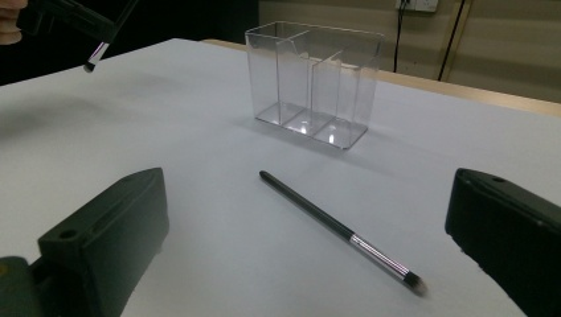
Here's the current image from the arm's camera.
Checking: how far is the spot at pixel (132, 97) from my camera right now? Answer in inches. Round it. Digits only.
16
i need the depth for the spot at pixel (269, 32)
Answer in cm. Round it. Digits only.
32
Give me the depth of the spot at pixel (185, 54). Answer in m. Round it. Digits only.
0.57
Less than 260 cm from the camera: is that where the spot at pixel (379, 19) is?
Yes.
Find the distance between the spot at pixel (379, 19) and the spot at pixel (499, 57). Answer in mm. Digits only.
527
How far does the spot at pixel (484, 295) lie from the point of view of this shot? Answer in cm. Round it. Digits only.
17
